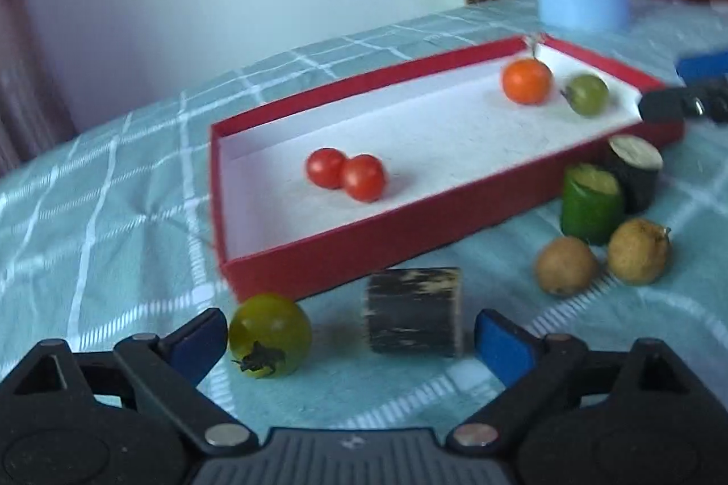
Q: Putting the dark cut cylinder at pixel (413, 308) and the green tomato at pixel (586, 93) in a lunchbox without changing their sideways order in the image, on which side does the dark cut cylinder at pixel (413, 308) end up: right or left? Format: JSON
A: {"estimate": "left"}
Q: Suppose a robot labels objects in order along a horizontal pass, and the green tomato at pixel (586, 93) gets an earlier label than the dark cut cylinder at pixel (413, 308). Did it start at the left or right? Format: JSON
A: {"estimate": "right"}
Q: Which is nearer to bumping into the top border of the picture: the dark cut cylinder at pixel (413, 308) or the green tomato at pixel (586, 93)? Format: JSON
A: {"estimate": "the green tomato"}
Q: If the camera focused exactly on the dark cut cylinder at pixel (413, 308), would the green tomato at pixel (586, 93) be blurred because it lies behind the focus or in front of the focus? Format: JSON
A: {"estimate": "behind the focus"}
